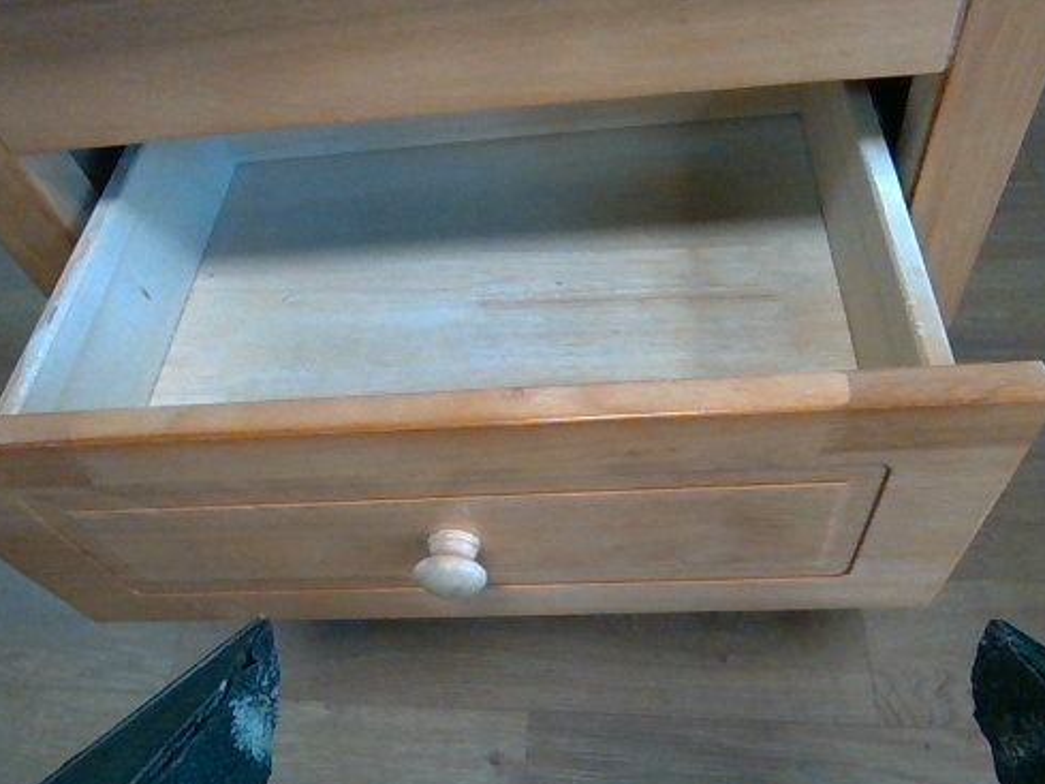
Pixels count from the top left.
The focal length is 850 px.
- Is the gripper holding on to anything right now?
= No, its two dark fingers are apart with nothing between them.
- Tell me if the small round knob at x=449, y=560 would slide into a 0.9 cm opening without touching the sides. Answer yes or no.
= No
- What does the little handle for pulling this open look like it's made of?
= Pale wood
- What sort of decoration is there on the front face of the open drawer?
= A thin rectangular groove is cut into it, like a panel border.
